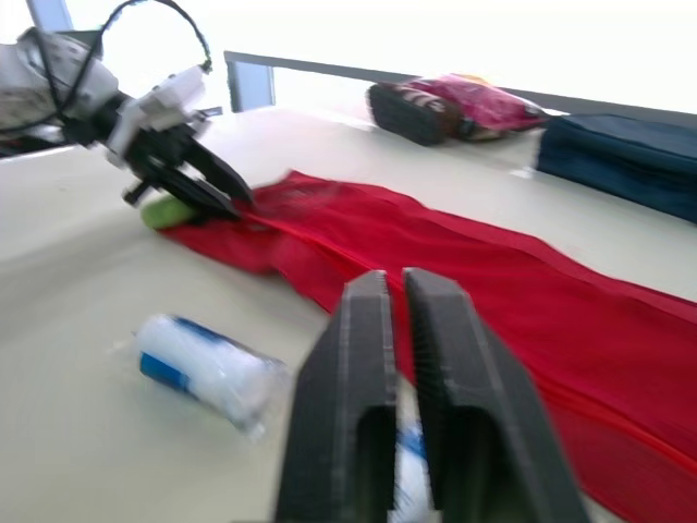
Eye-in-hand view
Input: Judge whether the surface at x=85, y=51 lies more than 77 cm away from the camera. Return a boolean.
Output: False
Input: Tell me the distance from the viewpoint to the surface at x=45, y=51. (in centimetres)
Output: 30.5
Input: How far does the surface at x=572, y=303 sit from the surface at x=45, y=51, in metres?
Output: 0.412
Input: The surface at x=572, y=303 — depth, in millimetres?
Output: 284
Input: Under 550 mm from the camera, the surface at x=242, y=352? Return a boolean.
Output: True
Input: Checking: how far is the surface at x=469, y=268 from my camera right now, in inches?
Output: 12.8
